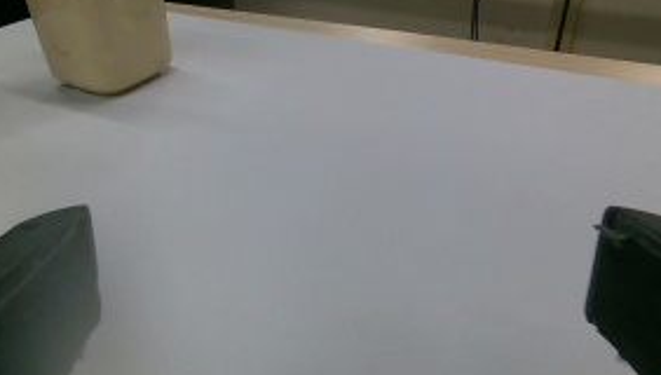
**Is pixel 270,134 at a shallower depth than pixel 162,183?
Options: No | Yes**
No

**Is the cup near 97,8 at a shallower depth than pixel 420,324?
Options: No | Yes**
No

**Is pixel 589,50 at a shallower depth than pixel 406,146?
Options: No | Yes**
No

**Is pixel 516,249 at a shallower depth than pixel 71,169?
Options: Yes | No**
Yes

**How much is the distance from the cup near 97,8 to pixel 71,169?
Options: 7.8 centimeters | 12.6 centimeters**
12.6 centimeters

